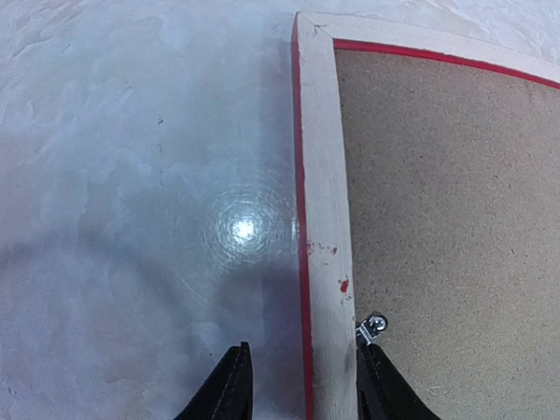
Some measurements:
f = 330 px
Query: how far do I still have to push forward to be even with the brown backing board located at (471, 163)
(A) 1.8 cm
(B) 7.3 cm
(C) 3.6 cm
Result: (B)
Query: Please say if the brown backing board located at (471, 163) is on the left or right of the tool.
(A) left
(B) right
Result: (B)
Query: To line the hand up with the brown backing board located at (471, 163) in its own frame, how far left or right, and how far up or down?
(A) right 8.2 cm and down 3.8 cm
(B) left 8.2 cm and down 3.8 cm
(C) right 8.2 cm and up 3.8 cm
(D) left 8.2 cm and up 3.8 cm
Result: (C)
